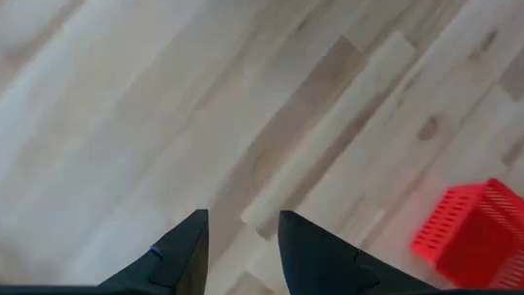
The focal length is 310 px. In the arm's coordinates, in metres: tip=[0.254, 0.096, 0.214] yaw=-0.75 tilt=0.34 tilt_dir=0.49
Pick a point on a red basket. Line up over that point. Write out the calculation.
Red basket: at (480, 235)
Spot straight below the gripper: (207, 183)
Gap right in the picture ≈ 0.285 m
Gap up in the picture ≈ -0.057 m
Picture right, in the arm's axes = (cos(yaw), sin(yaw)) = (cos(-0.75), sin(-0.75)) = (0.732, -0.682)
Picture up, in the arm's axes = (-sin(yaw), cos(yaw)) = (0.682, 0.732)
Move = gap right · picture right + gap up · picture up = 0.285 · (0.732, -0.682) + (-0.057) · (0.682, 0.732) = (0.170, -0.236) m
New position = tip + move = (0.254, 0.096) + (0.170, -0.236) = (0.424, -0.140) m
Length of the move = √(0.170² + (-0.236)²) = 0.291 m
Lined up before moving (within 0.02 m)? 0.291 ≥ 0.02, so no
